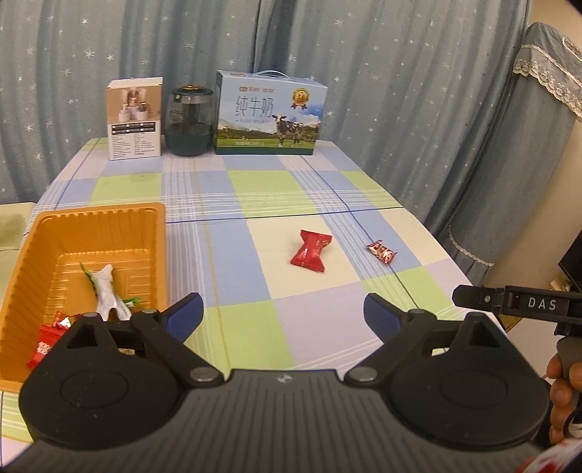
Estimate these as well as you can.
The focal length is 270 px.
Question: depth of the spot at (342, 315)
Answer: The camera sees the spot at (342, 315) at a depth of 35 centimetres.

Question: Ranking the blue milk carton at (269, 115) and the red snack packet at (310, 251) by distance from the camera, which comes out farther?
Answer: Given the blue milk carton at (269, 115) and the red snack packet at (310, 251), the farther one from the lens is the blue milk carton.

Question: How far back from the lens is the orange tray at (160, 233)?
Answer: The distance from the camera to the orange tray at (160, 233) comes out to 31 centimetres.

